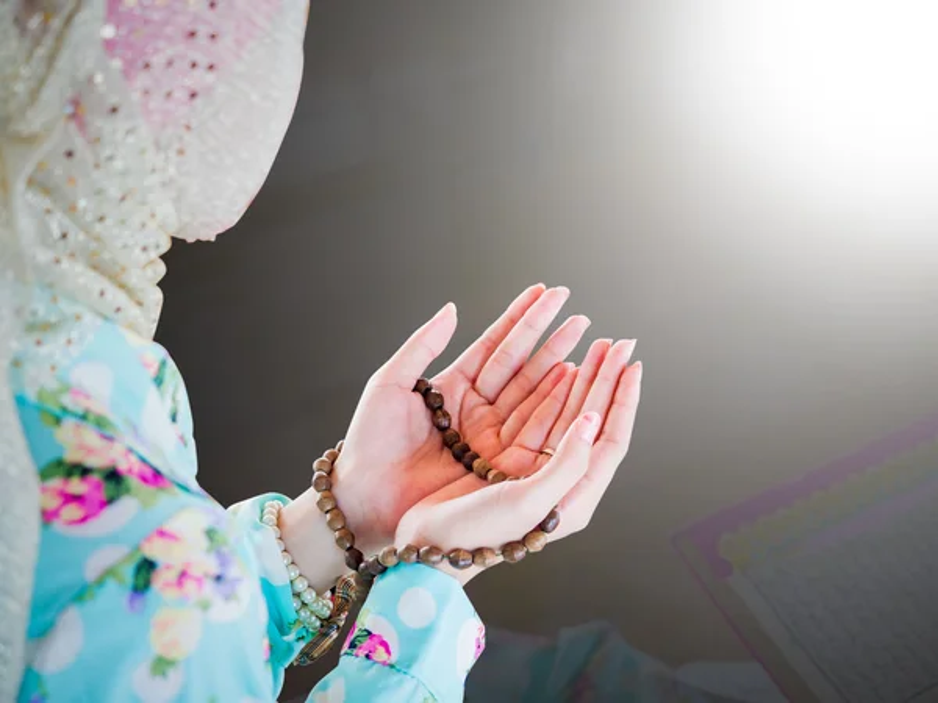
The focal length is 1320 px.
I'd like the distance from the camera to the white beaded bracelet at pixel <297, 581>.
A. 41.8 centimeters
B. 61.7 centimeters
B

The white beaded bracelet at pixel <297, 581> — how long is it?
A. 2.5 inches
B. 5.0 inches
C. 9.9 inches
A

